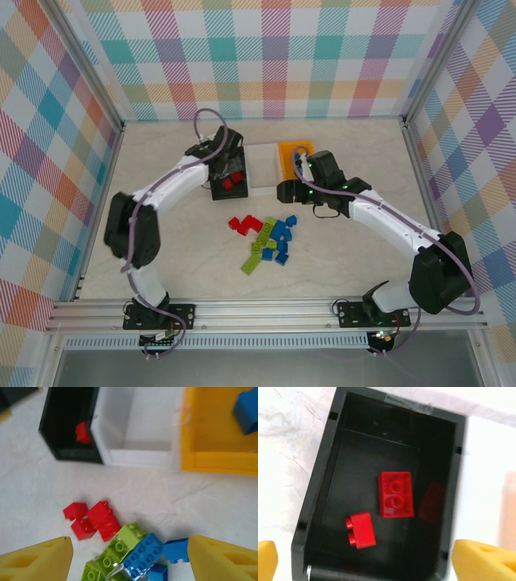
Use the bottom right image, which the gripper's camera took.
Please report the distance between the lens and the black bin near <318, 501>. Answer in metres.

0.156 metres

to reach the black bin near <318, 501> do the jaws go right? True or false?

false

